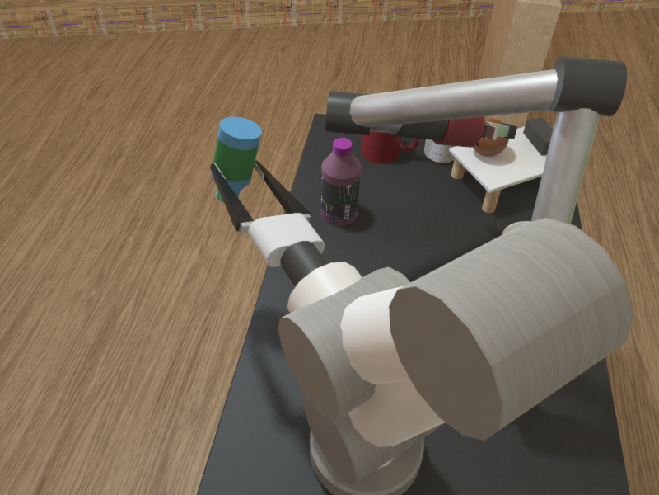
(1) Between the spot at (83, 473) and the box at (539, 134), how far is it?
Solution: 136.8 centimeters
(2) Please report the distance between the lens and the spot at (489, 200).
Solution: 105.6 centimeters
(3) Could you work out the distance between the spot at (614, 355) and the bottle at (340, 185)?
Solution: 129.8 centimeters
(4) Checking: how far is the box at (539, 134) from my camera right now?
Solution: 108.7 centimeters
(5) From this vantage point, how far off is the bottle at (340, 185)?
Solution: 97.8 centimeters
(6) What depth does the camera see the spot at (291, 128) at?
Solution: 262.0 centimeters
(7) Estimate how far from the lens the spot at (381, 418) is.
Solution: 56.5 centimeters
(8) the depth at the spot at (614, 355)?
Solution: 185.4 centimeters
